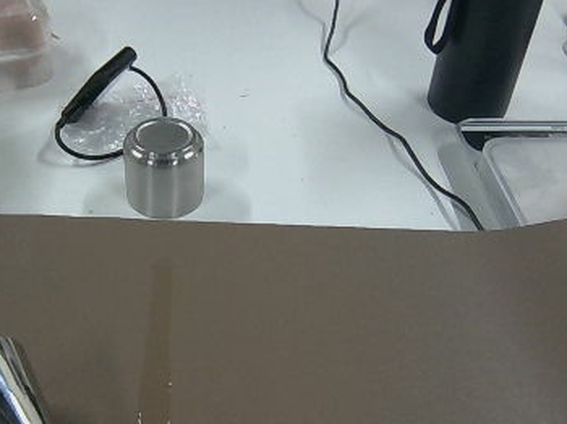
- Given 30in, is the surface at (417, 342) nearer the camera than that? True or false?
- True.
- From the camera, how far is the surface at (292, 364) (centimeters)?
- 31.7cm.
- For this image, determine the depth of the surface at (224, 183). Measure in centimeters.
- 57.6cm.
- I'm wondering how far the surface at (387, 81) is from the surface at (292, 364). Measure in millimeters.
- 451mm.
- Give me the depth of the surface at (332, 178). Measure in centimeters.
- 59.2cm.
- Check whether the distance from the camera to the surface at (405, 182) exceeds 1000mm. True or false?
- False.
